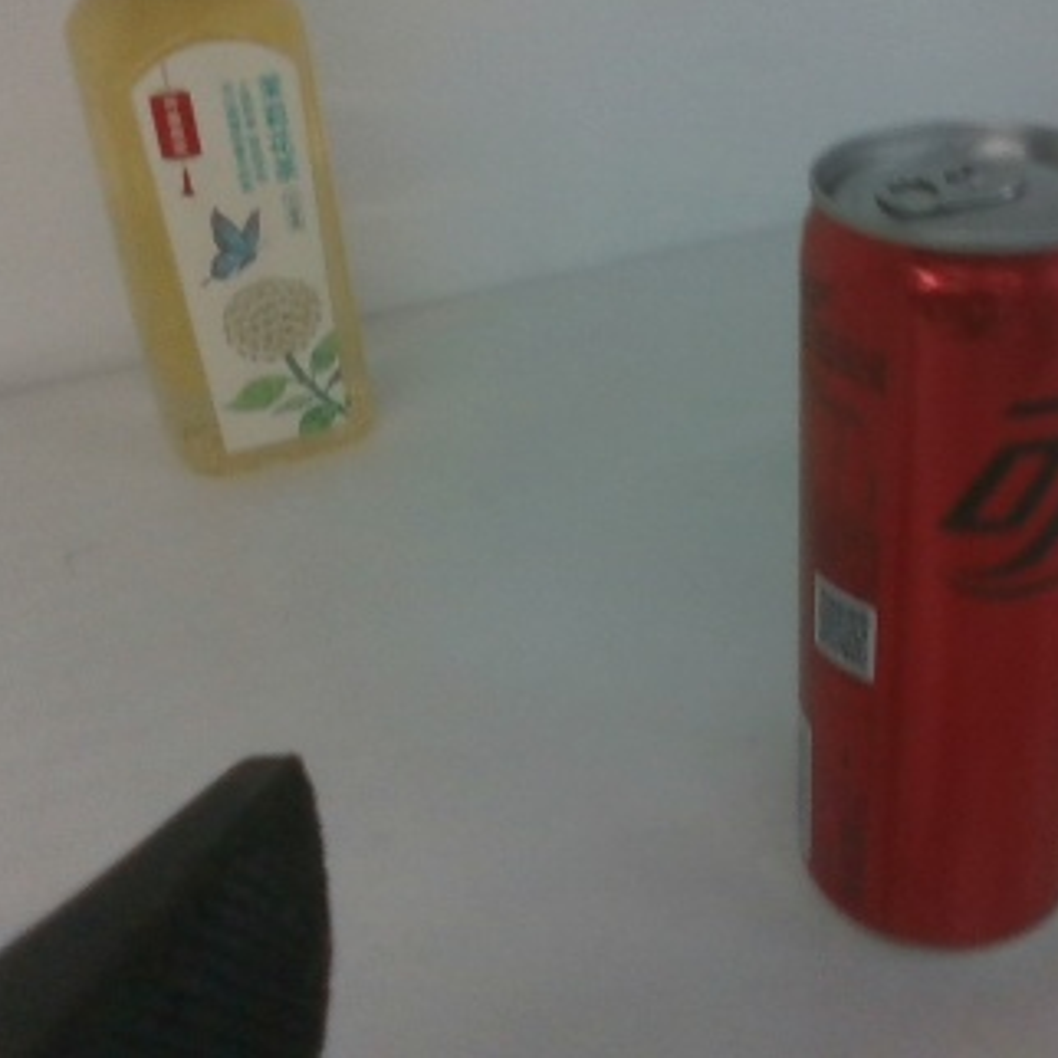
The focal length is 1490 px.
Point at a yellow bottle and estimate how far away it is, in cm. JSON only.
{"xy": [221, 188], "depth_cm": 41.0}
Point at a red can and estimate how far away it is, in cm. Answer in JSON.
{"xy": [977, 533], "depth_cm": 23.5}
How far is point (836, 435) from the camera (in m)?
0.239
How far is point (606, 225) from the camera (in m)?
0.585
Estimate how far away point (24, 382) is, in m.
0.523
